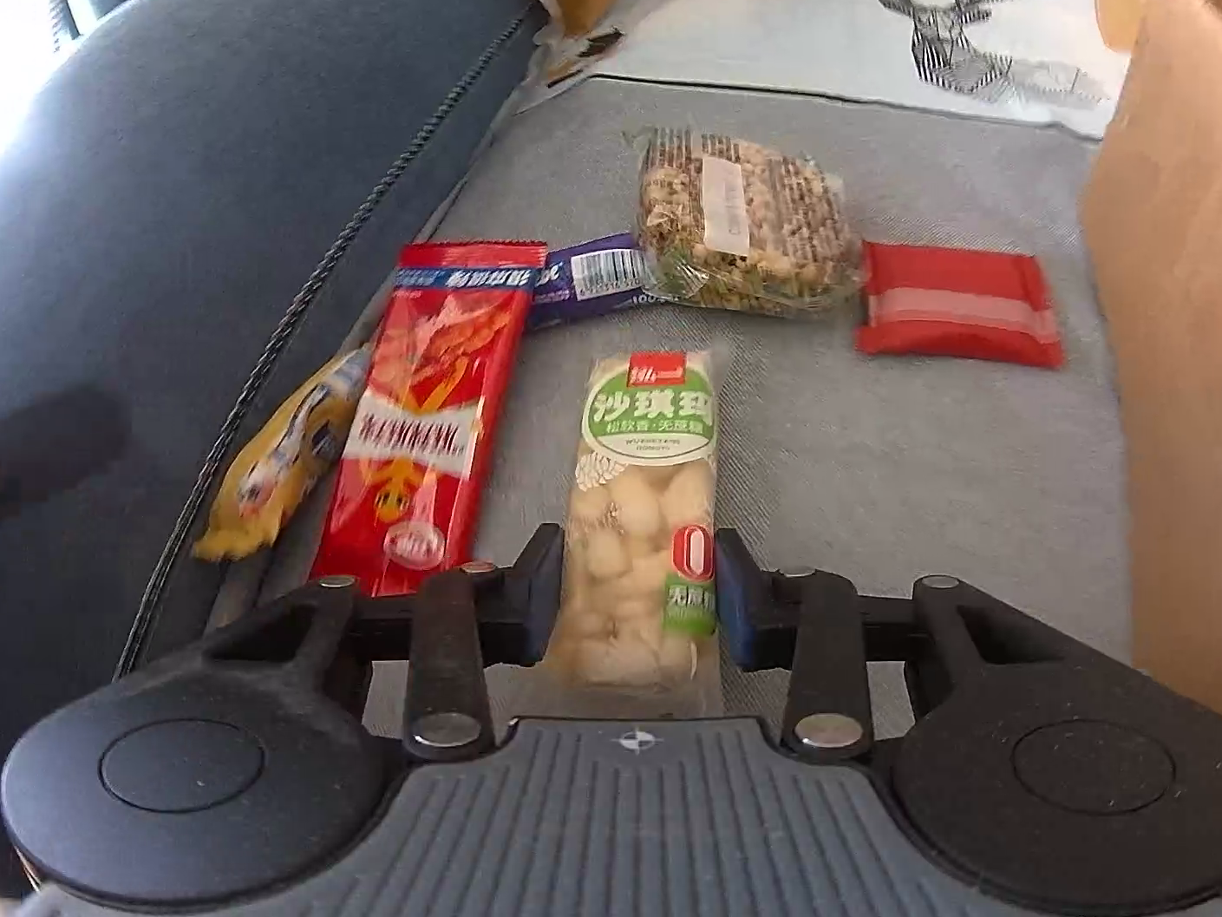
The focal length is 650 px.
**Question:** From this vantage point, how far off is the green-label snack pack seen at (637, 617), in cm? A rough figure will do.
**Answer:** Around 12 cm

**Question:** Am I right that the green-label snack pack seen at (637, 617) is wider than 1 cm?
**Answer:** Yes

